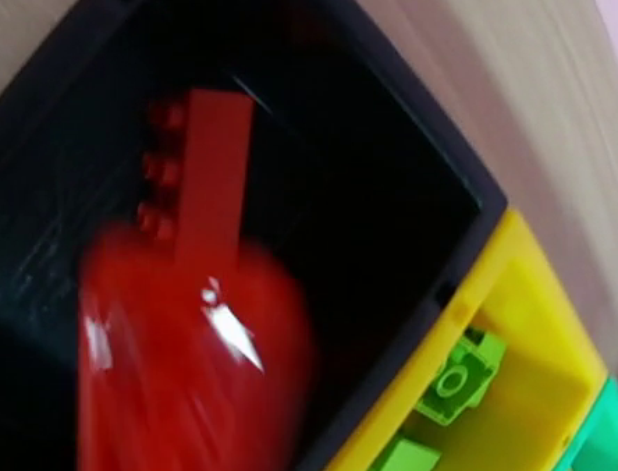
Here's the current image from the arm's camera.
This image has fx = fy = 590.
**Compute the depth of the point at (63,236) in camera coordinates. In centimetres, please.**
17.6cm

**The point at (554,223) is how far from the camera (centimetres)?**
30.7cm

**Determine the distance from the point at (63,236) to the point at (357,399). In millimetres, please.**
104mm

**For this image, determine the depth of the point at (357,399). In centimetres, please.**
14.9cm

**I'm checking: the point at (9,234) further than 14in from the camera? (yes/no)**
no

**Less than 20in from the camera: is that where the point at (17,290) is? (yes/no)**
yes

